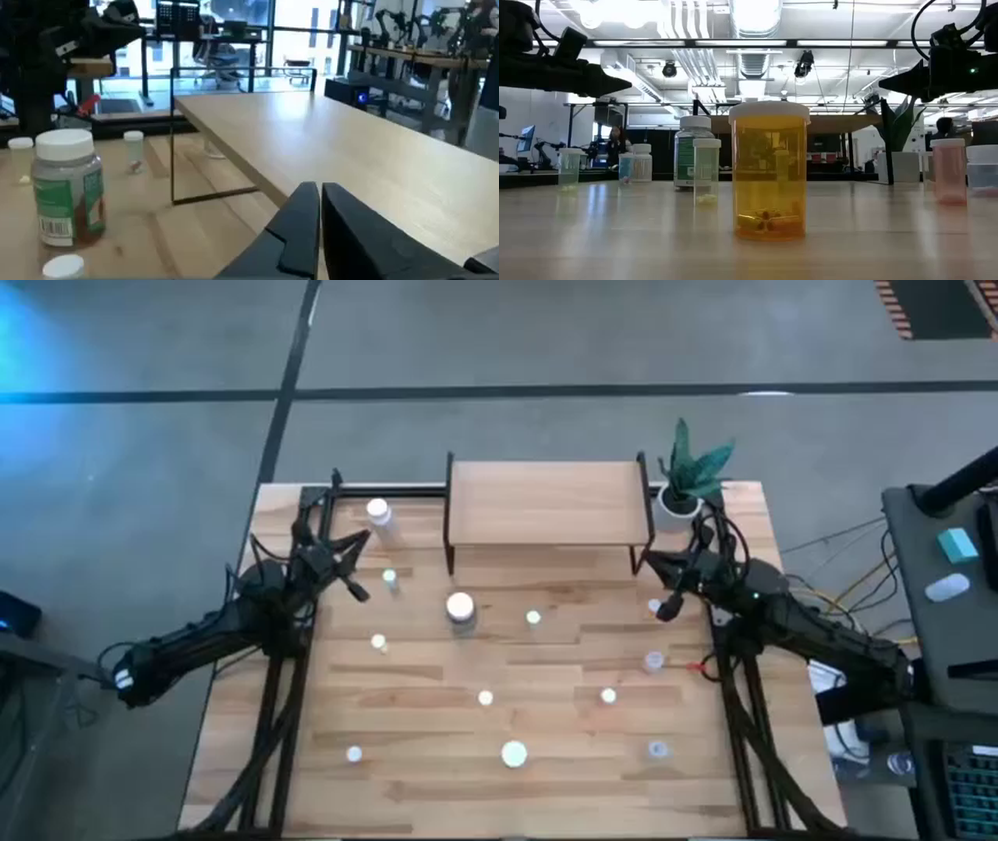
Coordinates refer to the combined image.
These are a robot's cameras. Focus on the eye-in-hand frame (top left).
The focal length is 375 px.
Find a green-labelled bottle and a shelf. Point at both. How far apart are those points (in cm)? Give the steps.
Green-labelled bottle: pixel (68, 198), depth ~ 36.3 cm
Shelf: pixel (387, 164), depth ~ 28.0 cm
Difference in the image plane ~ 29.3 cm
Depth difference = 36.3 - 28.0 = 8.3 cm
Distance = sqrt(difference in the image plane**2 + depth difference**2) = sqrt(29.3**2 + 8.3**2) = 30.5 cm
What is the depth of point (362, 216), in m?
0.08
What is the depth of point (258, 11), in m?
4.34
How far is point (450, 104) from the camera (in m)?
3.42
